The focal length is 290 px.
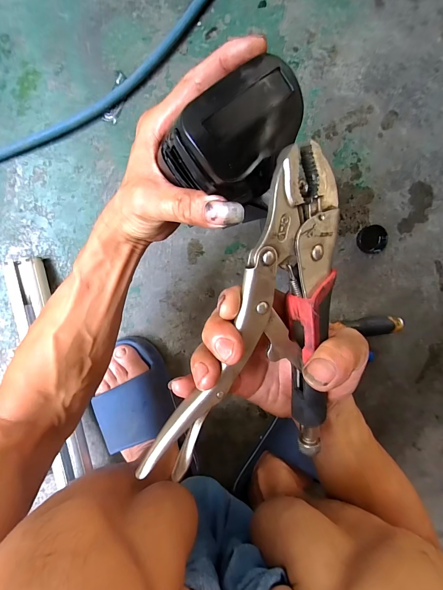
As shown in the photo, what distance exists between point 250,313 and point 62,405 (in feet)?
0.729

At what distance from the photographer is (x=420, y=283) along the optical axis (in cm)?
48.1

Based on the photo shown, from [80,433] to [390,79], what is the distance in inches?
28.16

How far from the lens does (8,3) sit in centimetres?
38.9

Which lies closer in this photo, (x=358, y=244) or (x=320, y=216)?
(x=320, y=216)

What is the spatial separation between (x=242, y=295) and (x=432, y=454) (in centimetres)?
60.4

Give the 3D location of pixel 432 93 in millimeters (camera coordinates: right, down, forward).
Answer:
(319, -305, 433)

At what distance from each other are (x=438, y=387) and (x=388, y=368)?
104 millimetres

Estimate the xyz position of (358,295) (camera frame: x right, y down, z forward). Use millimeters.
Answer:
(233, 0, 487)

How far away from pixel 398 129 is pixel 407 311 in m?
0.293

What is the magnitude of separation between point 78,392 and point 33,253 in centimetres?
27.7

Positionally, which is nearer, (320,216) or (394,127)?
(320,216)

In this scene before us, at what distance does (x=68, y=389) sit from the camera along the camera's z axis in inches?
10.90

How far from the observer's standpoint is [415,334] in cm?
50.3

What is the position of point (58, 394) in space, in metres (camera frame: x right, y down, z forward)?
(-0.155, 0.094, 0.272)

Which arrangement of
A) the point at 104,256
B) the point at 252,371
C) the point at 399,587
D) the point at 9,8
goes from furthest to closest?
the point at 9,8 > the point at 104,256 > the point at 252,371 > the point at 399,587

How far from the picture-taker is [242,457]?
1.694ft

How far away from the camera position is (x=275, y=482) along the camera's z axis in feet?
1.334

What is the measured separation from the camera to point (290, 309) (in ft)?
0.651

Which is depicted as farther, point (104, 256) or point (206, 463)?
point (206, 463)

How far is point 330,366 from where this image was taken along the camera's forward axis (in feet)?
0.577

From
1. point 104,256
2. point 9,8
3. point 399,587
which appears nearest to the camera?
point 399,587

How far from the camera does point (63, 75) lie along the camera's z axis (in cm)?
40.8
